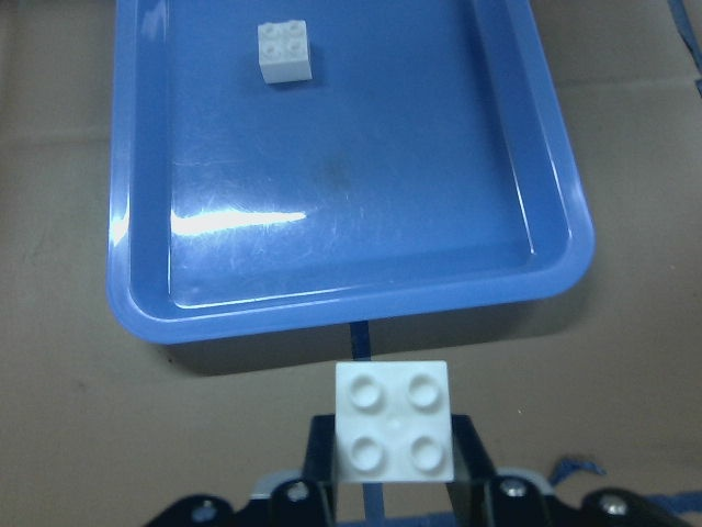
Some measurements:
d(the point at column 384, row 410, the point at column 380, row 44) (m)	0.29
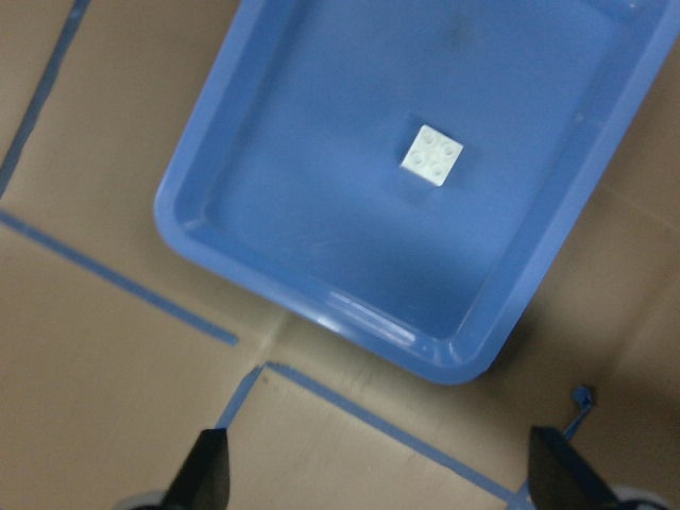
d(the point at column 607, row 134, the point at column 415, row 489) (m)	0.32
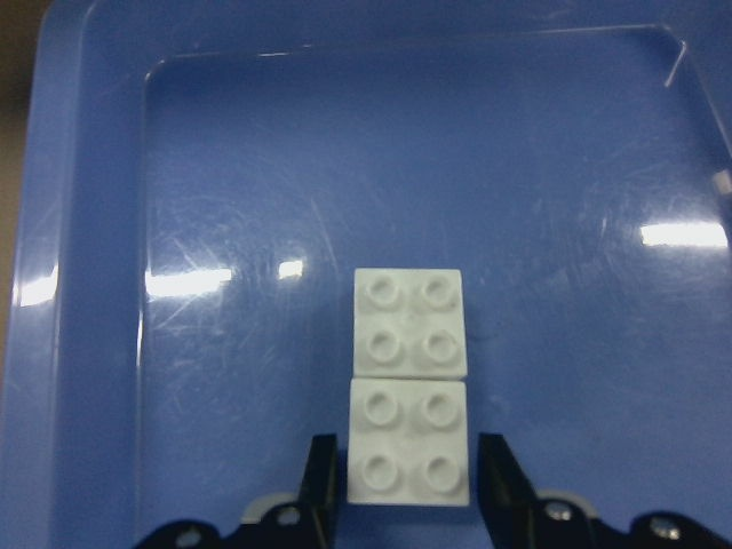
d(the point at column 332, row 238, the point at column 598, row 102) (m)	0.12
